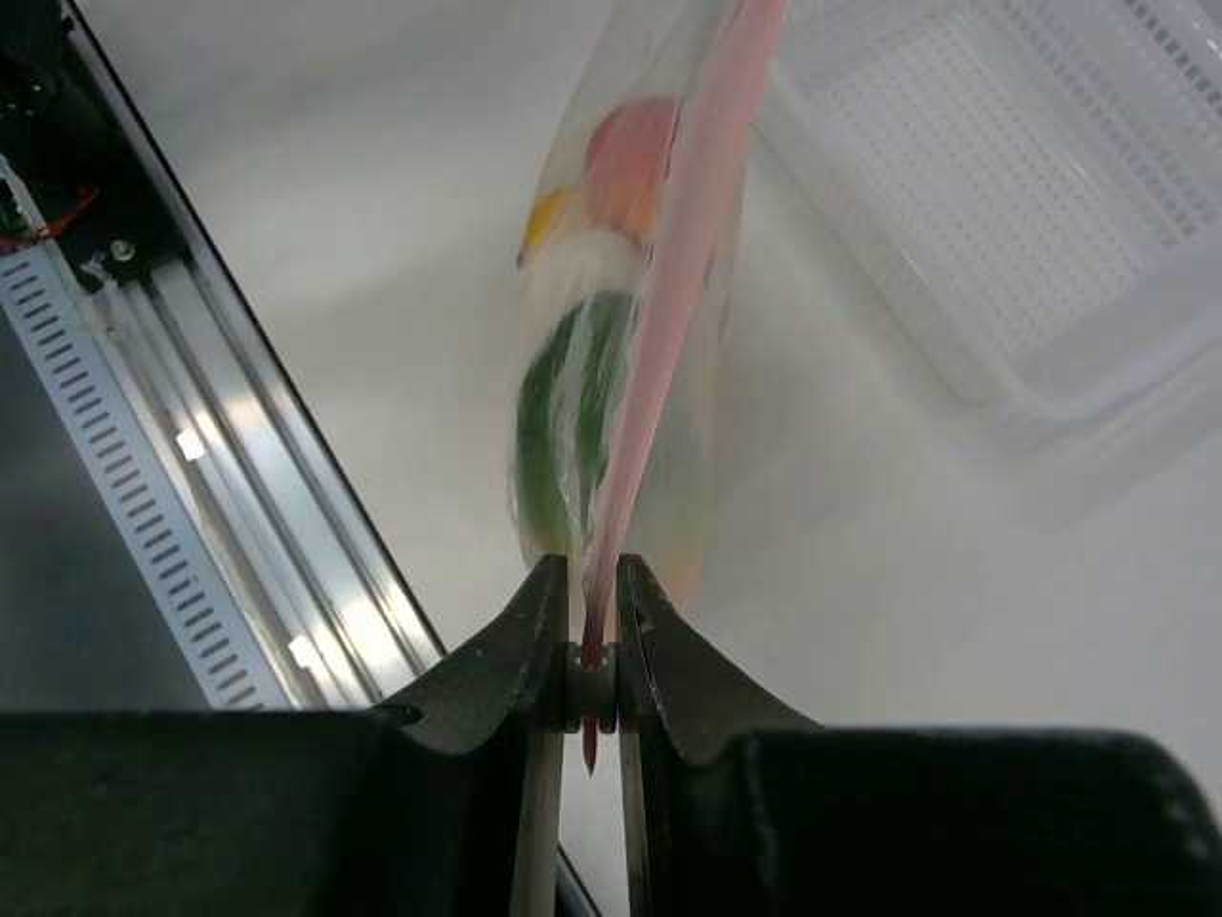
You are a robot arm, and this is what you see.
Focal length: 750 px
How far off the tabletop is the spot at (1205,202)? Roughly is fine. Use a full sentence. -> Measured up from the tabletop, the spot at (1205,202) is at 38 millimeters.
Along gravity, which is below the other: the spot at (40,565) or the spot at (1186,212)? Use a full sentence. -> Of the spot at (40,565) and the spot at (1186,212), the spot at (40,565) is lower.
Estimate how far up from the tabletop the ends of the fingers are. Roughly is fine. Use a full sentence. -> The tool tip's height over the tabletop is 323 millimeters.
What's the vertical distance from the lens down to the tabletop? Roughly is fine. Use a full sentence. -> The camera is 472 millimeters above the tabletop.
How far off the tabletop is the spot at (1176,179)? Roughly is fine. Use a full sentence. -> Relative to the tabletop, the height of the spot at (1176,179) is 29 millimeters.
